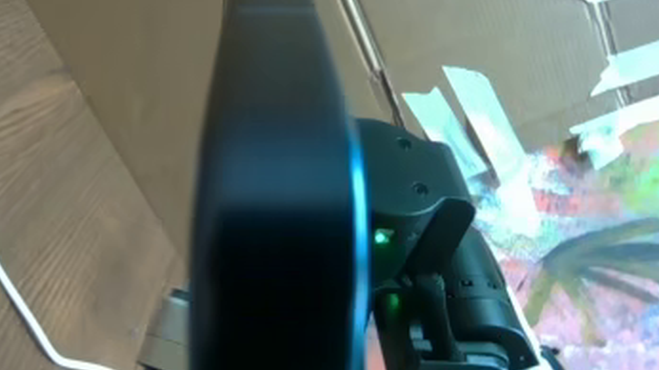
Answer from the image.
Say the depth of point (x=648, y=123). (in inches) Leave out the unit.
40.6

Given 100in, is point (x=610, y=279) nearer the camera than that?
Yes

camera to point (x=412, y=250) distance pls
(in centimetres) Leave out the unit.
27.9

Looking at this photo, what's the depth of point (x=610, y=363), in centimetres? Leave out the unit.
123.7

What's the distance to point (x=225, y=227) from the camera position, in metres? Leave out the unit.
0.051

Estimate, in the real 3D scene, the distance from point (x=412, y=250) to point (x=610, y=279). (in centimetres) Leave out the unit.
99.2

